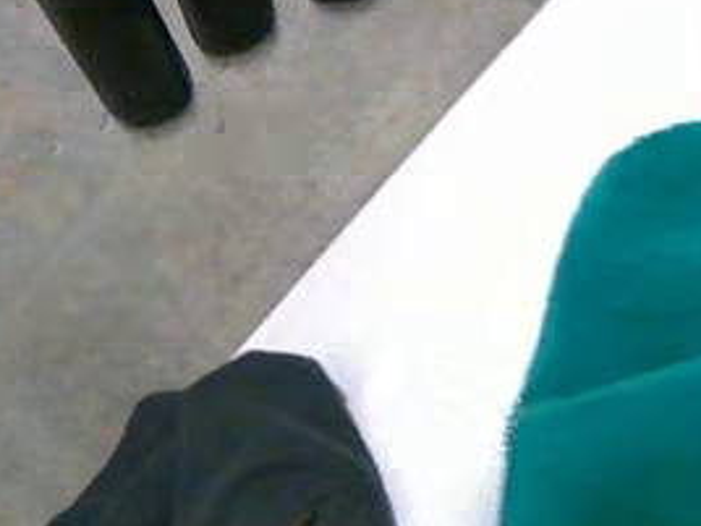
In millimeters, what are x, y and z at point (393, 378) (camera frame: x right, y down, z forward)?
(22, 56, 504)

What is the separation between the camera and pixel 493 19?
672mm

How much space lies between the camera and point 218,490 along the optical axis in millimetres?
463

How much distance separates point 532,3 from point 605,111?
162 millimetres

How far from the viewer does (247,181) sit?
65.8 cm

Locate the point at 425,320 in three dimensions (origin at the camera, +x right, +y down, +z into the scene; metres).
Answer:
(0.039, 0.030, 0.525)

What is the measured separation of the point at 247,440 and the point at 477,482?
0.119 meters

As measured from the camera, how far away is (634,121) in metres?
0.518

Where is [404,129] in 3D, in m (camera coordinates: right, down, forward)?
(0.036, -0.086, 0.676)

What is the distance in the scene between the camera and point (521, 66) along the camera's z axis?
63.8cm

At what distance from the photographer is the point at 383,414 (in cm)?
48.3

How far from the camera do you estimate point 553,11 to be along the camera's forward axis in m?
0.657

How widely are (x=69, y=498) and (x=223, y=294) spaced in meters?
0.163

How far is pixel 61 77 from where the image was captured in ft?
2.019

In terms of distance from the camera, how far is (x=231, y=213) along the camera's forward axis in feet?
2.170

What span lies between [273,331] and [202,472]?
0.177 m

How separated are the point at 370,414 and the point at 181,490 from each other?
0.093m

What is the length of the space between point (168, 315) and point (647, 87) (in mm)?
326
